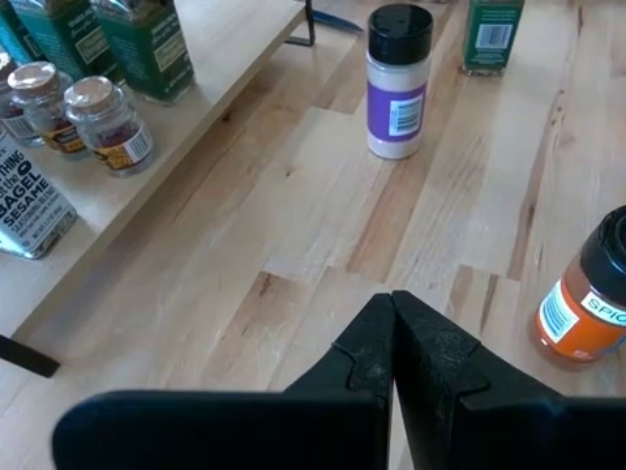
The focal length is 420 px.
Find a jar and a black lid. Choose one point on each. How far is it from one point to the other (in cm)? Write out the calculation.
Jar: at (114, 132), depth: about 28.0 cm
Black lid: at (401, 21), depth: about 28.5 cm
Difference in the image plane: about 20.7 cm
Depth difference = 28.5 - 28.0 = 0.5 cm
Straight-line distance = sqrt(difference in the image plane^2 + depth difference^2) = sqrt(20.7^2 + 0.5^2) = 20.7 cm
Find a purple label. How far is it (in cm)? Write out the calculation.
Pixel: (394, 106)
Opposite edges: (369, 112), (423, 113)
Size in the image = sqrt((423 - 369)^2 + (113 - 112)^2) = 54 px
Actual size: about 4.4 cm
Depth = focal length * actual size / size in the image = 420 * 4.4 / 54 = 34.2 cm
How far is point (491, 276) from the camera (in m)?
0.30
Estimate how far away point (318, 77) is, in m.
0.44
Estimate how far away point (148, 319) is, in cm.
28.9
